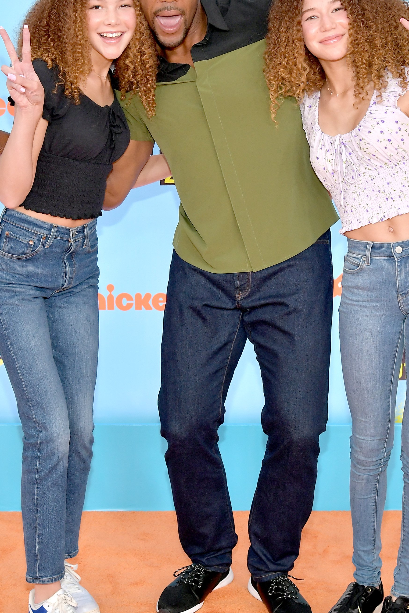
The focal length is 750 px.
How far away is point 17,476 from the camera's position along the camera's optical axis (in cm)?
294

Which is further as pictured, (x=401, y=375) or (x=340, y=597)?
(x=401, y=375)

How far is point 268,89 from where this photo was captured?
197cm

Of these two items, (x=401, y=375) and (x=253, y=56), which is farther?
(x=401, y=375)

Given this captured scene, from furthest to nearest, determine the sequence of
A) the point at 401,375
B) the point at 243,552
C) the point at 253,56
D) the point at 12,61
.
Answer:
the point at 401,375 > the point at 243,552 > the point at 253,56 > the point at 12,61

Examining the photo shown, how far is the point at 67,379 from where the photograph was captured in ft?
6.83

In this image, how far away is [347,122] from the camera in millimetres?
1835

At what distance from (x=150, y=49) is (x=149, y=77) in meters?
0.08

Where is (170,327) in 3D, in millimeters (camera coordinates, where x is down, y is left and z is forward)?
(59, 96, 2145)

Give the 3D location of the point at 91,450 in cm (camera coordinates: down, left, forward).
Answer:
(40, 31, 214)

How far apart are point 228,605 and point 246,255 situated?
3.38ft

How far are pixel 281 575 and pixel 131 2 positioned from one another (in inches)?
64.7

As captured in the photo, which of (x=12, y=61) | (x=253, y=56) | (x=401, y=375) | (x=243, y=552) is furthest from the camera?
(x=401, y=375)

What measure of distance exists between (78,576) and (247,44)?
1.64m

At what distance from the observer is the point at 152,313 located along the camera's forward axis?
3141 millimetres

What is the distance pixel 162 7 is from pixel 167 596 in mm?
1645

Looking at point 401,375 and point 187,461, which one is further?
point 401,375

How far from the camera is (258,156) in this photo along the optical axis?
1999 millimetres

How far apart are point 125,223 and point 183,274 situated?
3.39 feet

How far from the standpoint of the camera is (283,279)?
2024 millimetres

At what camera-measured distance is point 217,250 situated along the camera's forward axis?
205cm

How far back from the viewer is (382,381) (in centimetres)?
186

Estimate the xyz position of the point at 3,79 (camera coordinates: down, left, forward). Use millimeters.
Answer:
(-911, 808, 2986)
